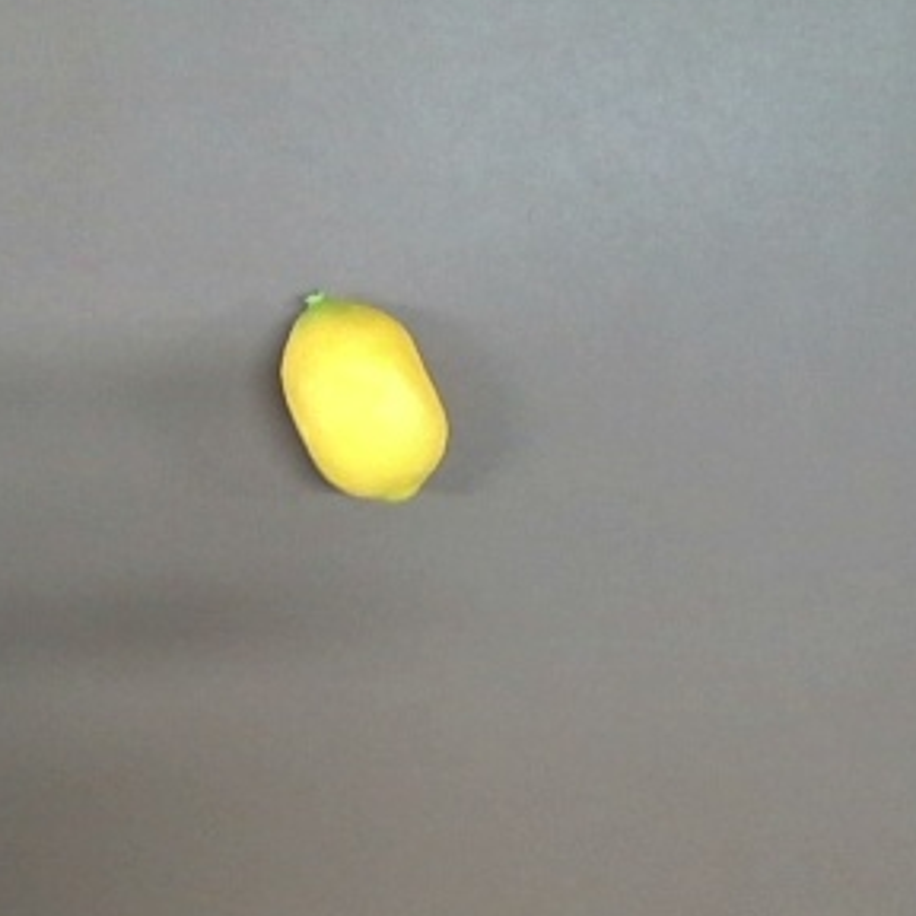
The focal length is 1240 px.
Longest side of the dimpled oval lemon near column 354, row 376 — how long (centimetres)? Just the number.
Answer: 9
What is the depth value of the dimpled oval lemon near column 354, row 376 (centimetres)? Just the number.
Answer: 49
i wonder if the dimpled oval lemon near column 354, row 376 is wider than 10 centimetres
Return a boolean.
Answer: False
